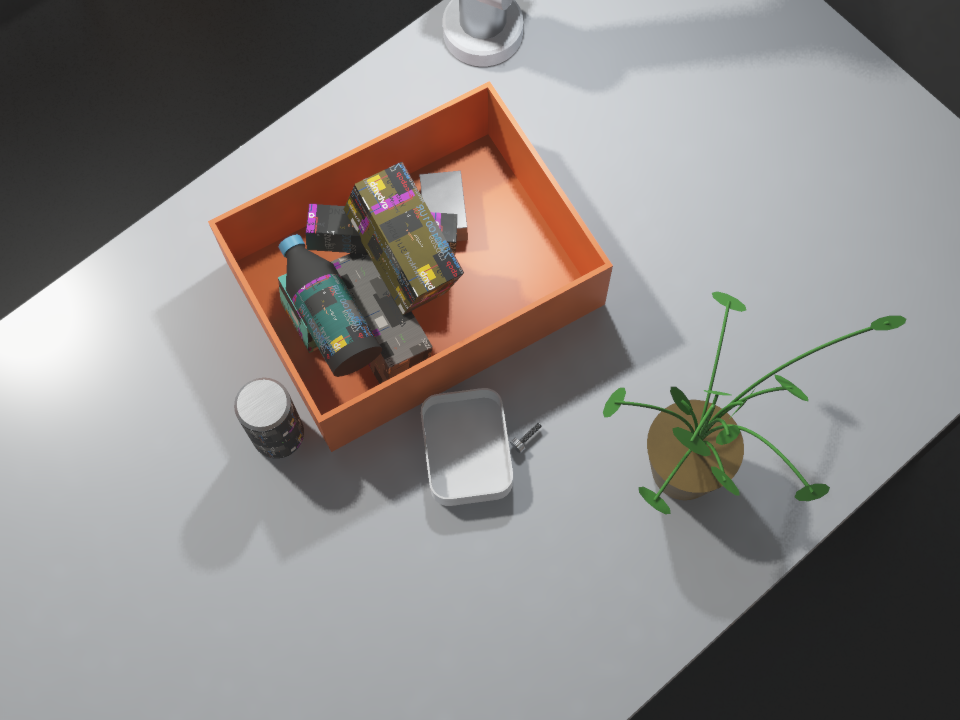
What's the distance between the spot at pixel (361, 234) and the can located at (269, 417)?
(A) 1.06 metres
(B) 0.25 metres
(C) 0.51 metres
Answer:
B
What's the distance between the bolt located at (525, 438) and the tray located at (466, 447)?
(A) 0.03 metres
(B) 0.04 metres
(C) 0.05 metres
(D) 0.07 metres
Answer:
D
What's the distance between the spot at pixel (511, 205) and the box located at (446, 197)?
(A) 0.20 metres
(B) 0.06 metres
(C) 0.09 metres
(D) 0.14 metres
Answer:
C
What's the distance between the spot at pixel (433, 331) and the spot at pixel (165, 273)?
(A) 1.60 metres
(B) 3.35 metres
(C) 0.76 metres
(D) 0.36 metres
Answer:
D
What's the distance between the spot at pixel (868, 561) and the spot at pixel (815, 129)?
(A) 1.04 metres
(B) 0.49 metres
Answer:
A
